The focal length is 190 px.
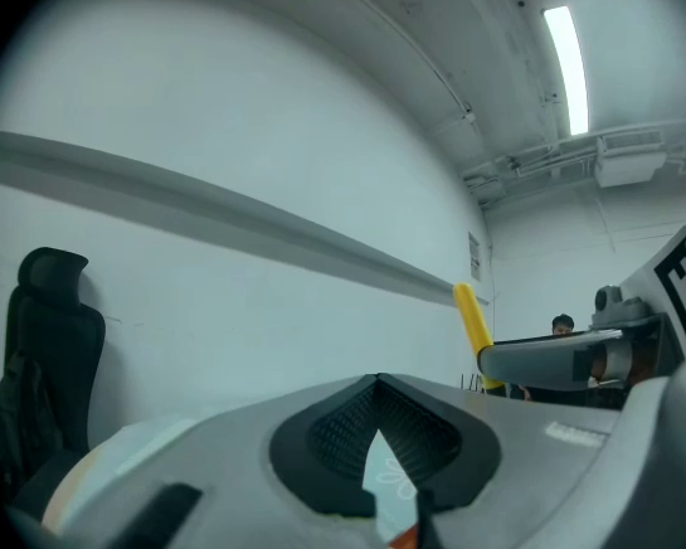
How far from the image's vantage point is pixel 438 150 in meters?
1.74

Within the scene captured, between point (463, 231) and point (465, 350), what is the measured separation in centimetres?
139.3

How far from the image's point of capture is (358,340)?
1012 mm

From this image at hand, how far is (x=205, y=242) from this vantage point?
0.68 m

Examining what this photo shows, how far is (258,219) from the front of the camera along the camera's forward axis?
2.624ft

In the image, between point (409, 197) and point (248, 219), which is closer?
point (248, 219)

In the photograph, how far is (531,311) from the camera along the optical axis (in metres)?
1.72

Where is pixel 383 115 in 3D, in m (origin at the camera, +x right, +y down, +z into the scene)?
(0.271, -1.228, 1.204)

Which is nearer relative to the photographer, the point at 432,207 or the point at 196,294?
the point at 196,294

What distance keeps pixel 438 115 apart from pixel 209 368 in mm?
2530

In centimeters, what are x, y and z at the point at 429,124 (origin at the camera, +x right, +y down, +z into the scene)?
(83.6, -156.6, 154.5)

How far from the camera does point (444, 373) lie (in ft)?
5.02

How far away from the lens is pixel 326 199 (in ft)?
2.72

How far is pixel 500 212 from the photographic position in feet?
7.68

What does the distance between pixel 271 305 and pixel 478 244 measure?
251.8 centimetres

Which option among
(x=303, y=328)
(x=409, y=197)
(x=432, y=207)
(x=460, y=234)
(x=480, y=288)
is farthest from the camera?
(x=480, y=288)

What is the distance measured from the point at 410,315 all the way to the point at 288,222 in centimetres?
103.4

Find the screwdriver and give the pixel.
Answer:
(471,320)
